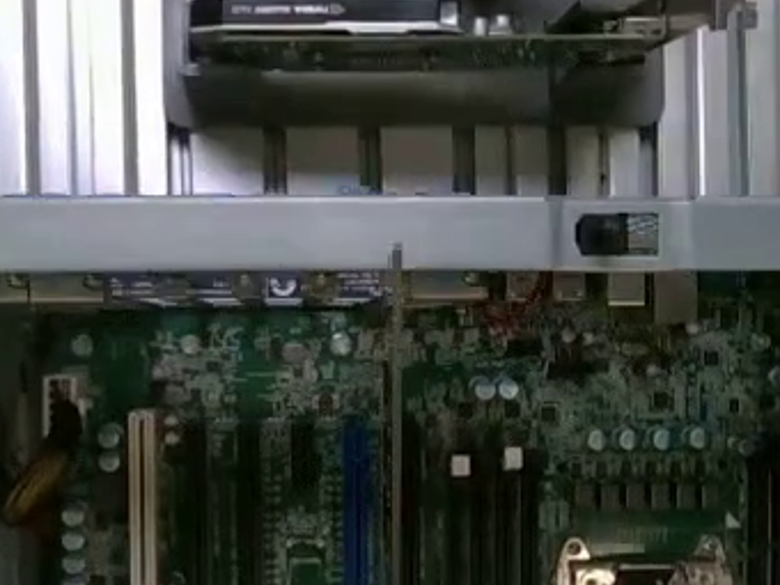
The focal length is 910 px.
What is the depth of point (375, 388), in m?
0.356
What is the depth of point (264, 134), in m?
0.372
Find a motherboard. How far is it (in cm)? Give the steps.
Pixel: (586, 420)
Endpoints: (65, 500), (749, 500)
Size in the image = 749 - 65 = 684 px
Real size: about 27.3 cm
Depth = focal length * real size / size in the image = 910 * 27.3 / 684 = 36.3 cm
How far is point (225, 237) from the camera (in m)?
0.200
